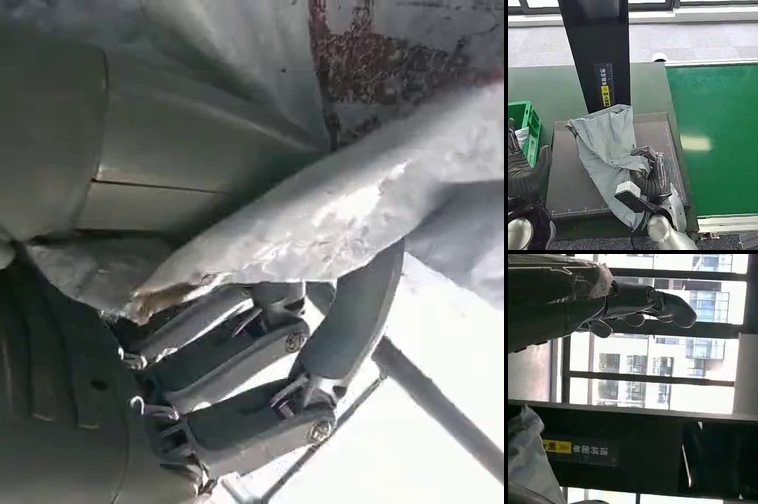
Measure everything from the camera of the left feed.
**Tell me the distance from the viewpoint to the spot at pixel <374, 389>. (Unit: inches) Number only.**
111.2

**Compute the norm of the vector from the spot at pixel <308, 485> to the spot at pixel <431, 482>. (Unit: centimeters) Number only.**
81.2

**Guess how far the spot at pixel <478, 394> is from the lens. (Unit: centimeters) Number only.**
252.1

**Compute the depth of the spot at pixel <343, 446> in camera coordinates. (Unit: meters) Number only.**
2.905

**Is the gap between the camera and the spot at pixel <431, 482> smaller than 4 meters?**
yep

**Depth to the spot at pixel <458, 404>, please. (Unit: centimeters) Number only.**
256.3

